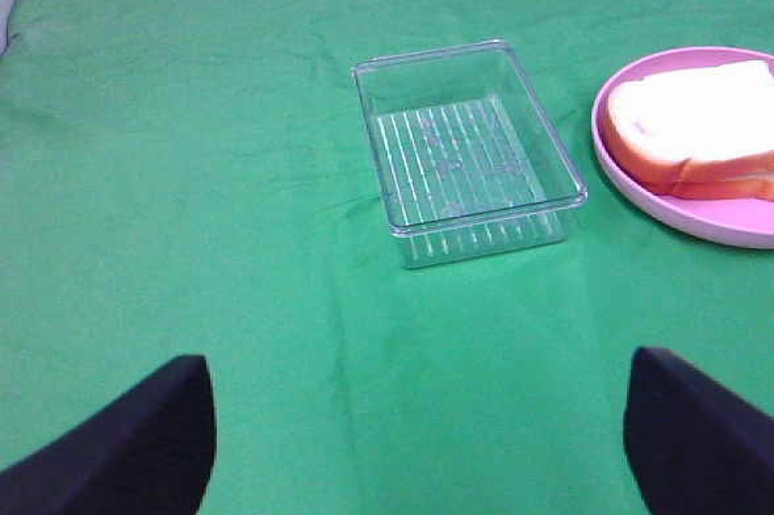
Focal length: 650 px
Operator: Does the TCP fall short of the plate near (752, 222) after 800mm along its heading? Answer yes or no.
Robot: No
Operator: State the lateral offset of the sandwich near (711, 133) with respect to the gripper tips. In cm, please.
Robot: Right: 20.7cm
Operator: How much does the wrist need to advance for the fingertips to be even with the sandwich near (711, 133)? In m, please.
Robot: 0.339m
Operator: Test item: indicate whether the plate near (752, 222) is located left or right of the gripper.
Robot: Right
